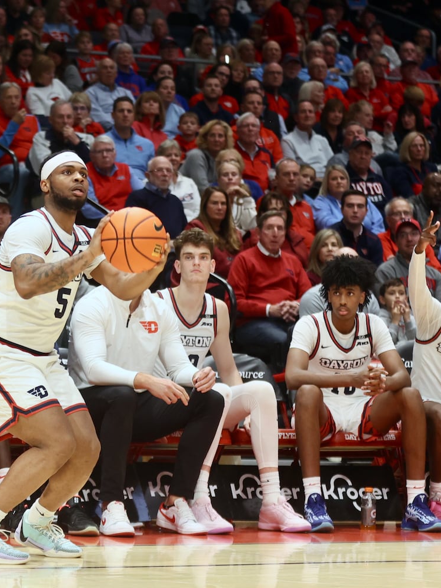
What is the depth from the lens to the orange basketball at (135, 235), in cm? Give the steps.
Edges: (100, 239), (169, 239)
Actual size parallel to the image plane ~ 30.6 cm
Size in pixels = 169 - 100 = 69 px
Focal length ~ 1080 px
Distance = focal length * actual size / size in pixels = 1080 * 30.6 / 69 = 479.0 cm
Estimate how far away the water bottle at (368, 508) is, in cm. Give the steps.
Edges: (368, 486), (368, 529)
Actual size parallel to the image plane ~ 29.4 cm
Size in pixels = 529 - 486 = 43 px
Distance = focal length * actual size / size in pixels = 1080 * 29.4 / 43 = 738.4 cm
